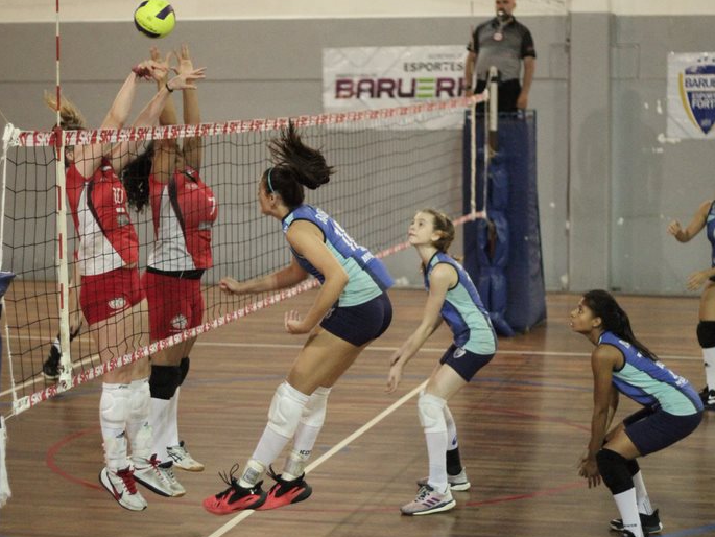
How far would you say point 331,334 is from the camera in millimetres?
10826

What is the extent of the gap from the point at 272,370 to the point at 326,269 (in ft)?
28.7

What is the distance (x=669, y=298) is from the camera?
26.3m

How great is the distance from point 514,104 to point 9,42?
28.8 feet

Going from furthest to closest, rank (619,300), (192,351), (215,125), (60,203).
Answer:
(619,300) → (192,351) → (215,125) → (60,203)

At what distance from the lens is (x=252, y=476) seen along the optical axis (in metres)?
10.9

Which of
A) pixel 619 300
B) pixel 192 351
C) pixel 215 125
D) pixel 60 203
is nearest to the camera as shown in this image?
pixel 60 203

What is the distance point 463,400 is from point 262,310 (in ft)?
28.4

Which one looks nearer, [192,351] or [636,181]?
[192,351]

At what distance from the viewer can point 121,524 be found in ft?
38.3

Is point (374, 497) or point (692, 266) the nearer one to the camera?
point (374, 497)

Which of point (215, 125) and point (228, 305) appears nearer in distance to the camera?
point (215, 125)

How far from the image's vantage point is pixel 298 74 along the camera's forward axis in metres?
27.8

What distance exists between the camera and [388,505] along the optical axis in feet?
40.3

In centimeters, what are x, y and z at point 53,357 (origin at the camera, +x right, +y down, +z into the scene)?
(-236, 69, 1784)

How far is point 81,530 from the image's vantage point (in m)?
11.5

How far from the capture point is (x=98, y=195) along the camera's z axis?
11.0 m

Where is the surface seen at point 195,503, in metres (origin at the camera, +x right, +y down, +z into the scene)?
(-0.87, 1.26, 12.35)

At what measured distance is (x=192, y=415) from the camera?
16000 mm

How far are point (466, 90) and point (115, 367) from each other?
40.3 ft

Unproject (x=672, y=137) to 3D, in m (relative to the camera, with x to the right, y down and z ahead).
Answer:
(3.62, -1.50, 26.36)

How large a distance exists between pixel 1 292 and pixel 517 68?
14.8 meters

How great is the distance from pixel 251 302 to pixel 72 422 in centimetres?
728
